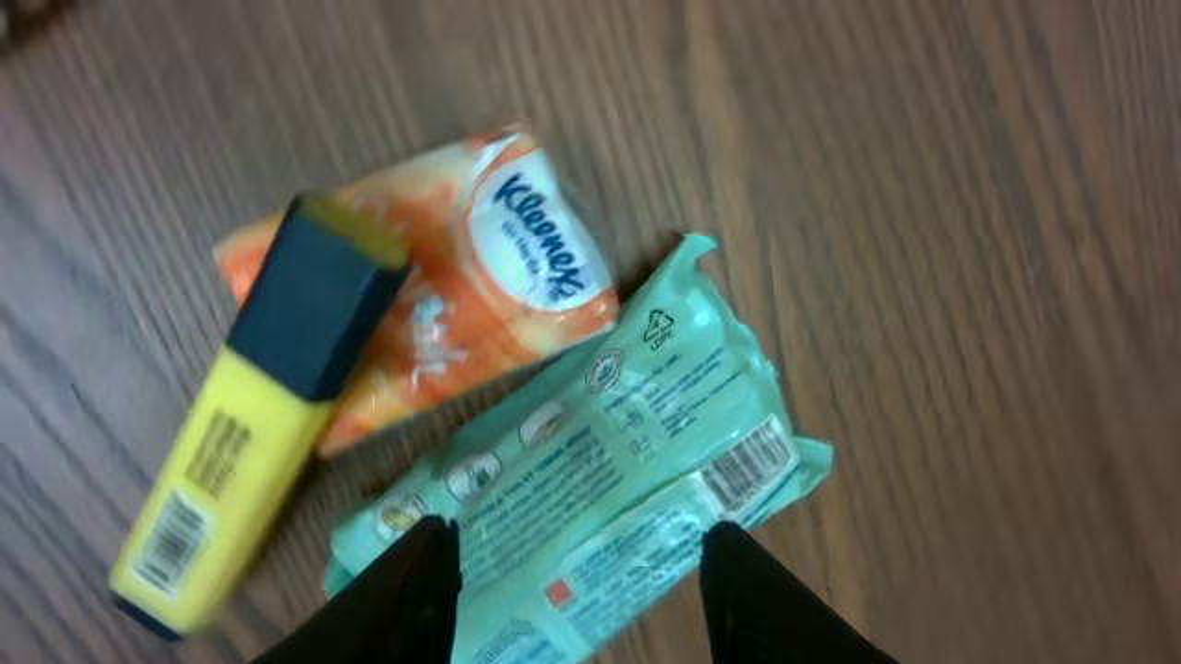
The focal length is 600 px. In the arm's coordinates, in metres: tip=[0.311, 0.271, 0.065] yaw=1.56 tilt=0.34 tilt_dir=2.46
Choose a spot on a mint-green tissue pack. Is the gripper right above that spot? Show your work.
Mint-green tissue pack: pixel (637, 449)
Going straight down, the gripper lands at: (542, 447)
Offset right in the picture ≈ 0.024 m
Offset up in the picture ≈ -0.004 m
Picture right, in the arm's axes = (cos(yaw), sin(yaw)) = (cos(1.56), sin(1.56)) = (0.011, 1.000)
Picture up, in the arm's axes = (-sin(yaw), cos(yaw)) = (-1.000, 0.011)
Move = offset right × picture right + offset up × picture up = 0.024 × (0.011, 1.000) + (-0.004) × (-1.000, 0.011) = (0.004, 0.024) m
Goal = tip + move = (0.311, 0.271) + (0.004, 0.024) = (0.315, 0.295) m
Distance to move = √(0.004² + 0.024²) = 0.024 m
Lined up (within 0.02 m)? 0.024 ≥ 0.02, so no
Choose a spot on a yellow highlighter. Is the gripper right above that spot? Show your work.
Yellow highlighter: pixel (334, 266)
Going straight down, the gripper lands at: (542, 447)
Offset right in the picture ≈ -0.040 m
Offset up in the picture ≈ 0.043 m
Picture right, in the arm's axes = (cos(yaw), sin(yaw)) = (cos(1.56), sin(1.56)) = (0.011, 1.000)
Picture up, in the arm's axes = (-sin(yaw), cos(yaw)) = (-1.000, 0.011)
Move = offset right × picture right + offset up × picture up = -0.040 × (0.011, 1.000) + 0.043 × (-1.000, 0.011) = (-0.043, -0.040) m
Goal = tip + move = (0.311, 0.271) + (-0.043, -0.040) = (0.268, 0.231) m
Distance to move = √((-0.043)² + (-0.040)²) = 0.059 m
Lined up (within 0.02 m)? 0.059 ≥ 0.02, so no
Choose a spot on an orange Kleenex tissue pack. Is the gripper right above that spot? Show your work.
Orange Kleenex tissue pack: pixel (506, 296)
Going straight down, the gripper lands at: (542, 447)
Offset right in the picture ≈ -0.008 m
Offset up in the picture ≈ 0.035 m
Picture right, in the arm's axes = (cos(yaw), sin(yaw)) = (cos(1.56), sin(1.56)) = (0.011, 1.000)
Picture up, in the arm's axes = (-sin(yaw), cos(yaw)) = (-1.000, 0.011)
Move = offset right × picture right + offset up × picture up = -0.008 × (0.011, 1.000) + 0.035 × (-1.000, 0.011) = (-0.035, -0.008) m
Goal = tip + move = (0.311, 0.271) + (-0.035, -0.008) = (0.276, 0.263) m
Distance to move = √((-0.035)² + (-0.008)²) = 0.036 m
Lined up (within 0.02 m)? 0.036 ≥ 0.02, so no
